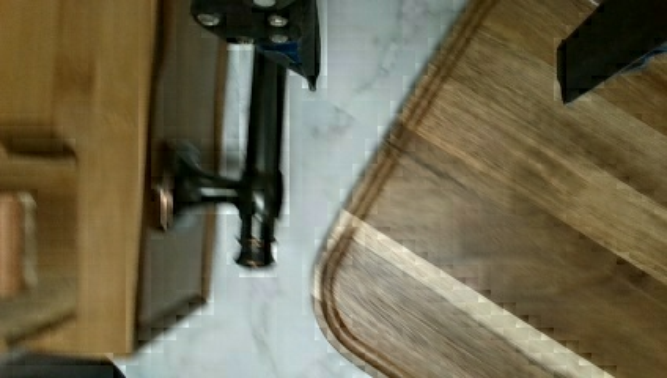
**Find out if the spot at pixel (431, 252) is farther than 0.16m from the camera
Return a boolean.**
true

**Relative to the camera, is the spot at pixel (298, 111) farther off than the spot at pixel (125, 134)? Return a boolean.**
true

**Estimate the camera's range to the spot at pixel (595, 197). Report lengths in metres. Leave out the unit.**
0.338

